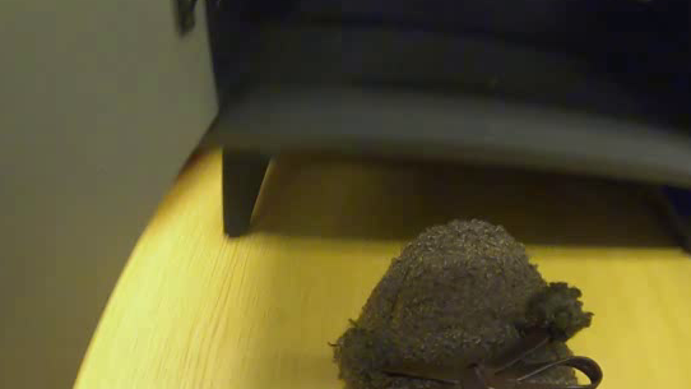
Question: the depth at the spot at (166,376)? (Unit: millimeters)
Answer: 221mm

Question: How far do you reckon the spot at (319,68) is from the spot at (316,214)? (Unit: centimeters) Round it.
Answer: 14cm

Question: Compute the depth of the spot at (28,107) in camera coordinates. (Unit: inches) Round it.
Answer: 3in

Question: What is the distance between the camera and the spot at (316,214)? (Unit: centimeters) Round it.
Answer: 34cm

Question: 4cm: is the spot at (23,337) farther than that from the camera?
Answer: Yes

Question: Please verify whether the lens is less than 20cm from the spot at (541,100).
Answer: No

